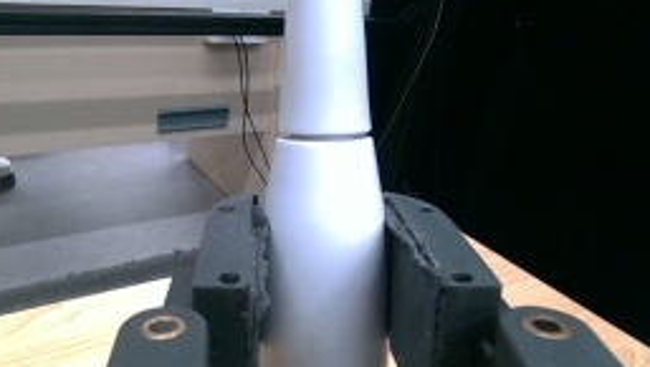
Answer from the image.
Checking: how far is the surface at (x=61, y=122) from the surface at (x=436, y=39)? Measure in centimeters. Answer: 89 cm
Need depth of the surface at (x=593, y=89) from the camera. Measure in centimeters. Answer: 115 cm
From this vantage point, how far off is the surface at (x=72, y=16)? Measure in centimeters. Answer: 89 cm
Of the surface at (x=441, y=59) and the surface at (x=165, y=145), which sits deeper in the scene? Answer: the surface at (x=165, y=145)
what depth is the surface at (x=61, y=122) at
Measure in centimeters. Answer: 124 cm
distance camera the surface at (x=61, y=117)
Measure in centimeters. Answer: 124 cm
If you measured straight from the surface at (x=72, y=16) to the surface at (x=593, y=89) with a ruler, what would you get? Measure in centimeters. Answer: 98 cm
Looking at this photo, what's the depth of the surface at (x=436, y=39)? Measure in centimeters. Answer: 132 cm
